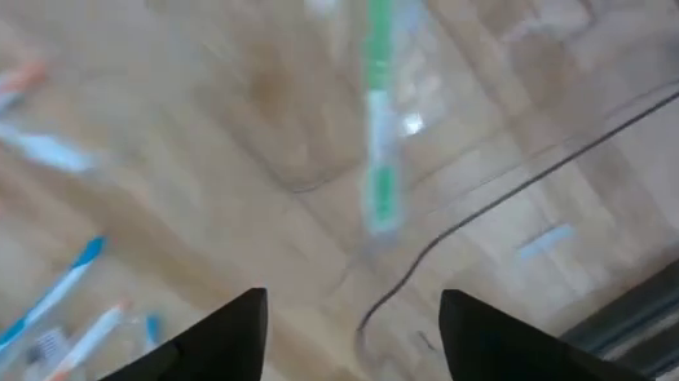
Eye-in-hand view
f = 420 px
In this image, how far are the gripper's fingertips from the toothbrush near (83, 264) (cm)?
24.1 cm.
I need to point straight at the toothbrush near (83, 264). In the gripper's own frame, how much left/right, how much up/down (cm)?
Left by 16.7 cm / down by 6.2 cm.
